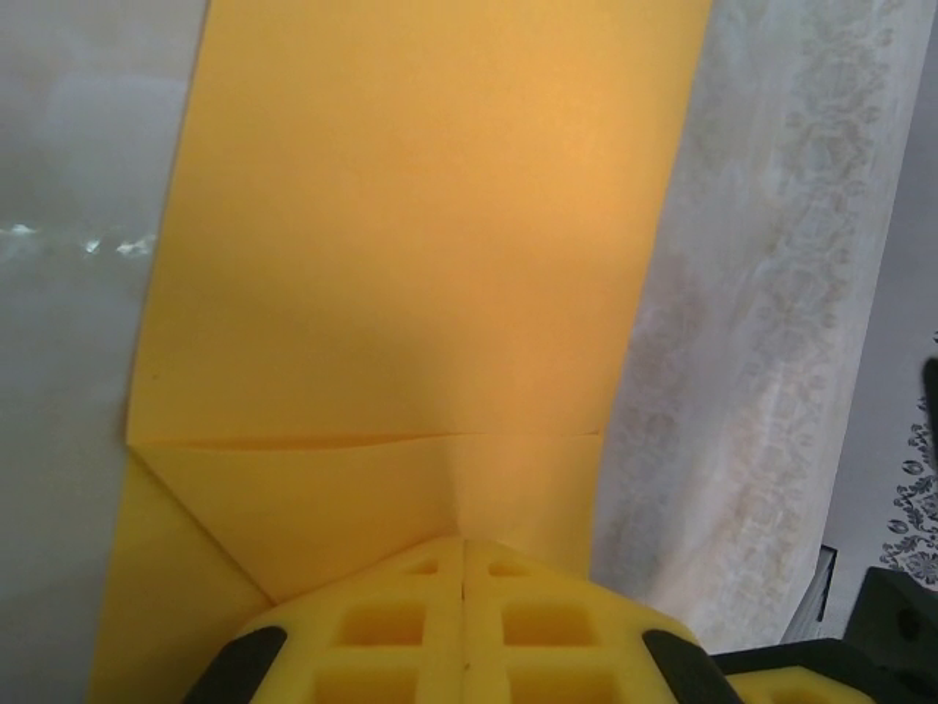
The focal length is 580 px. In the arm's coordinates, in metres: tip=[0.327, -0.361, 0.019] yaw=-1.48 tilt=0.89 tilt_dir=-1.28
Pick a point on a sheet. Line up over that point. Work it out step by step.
Sheet: pixel (425, 236)
Going straight down, the gripper lands at: (450, 559)
Error right in the picture ≈ -0.004 m
Error up in the picture ≈ 0.054 m
Picture right, in the arm's axes = (cos(yaw), sin(yaw)) = (cos(-1.48), sin(-1.48)) = (0.091, -0.996)
Picture up, in the arm's axes = (-sin(yaw), cos(yaw)) = (0.996, 0.091)
Move = error right × picture right + error up × picture up = -0.004 × (0.091, -0.996) + 0.054 × (0.996, 0.091) = (0.053, 0.009) m
New position = tip + move = (0.327, -0.361) + (0.053, 0.009) = (0.380, -0.352) m
Length of the move = √(0.053² + 0.009²) = 0.054 m
Lined up before moving (within 0.02 m)? 0.054 ≥ 0.02, so no
